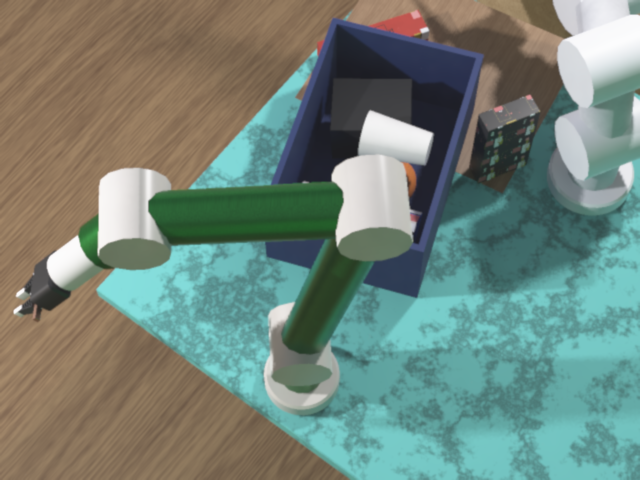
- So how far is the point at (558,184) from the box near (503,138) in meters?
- They're about 0.14 m apart.
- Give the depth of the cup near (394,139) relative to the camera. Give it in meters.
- 2.07 m.
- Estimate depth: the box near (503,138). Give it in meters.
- Looks like 2.13 m.
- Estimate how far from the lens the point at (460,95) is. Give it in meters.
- About 2.26 m from the camera.
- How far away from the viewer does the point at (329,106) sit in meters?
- Maybe 2.31 m.
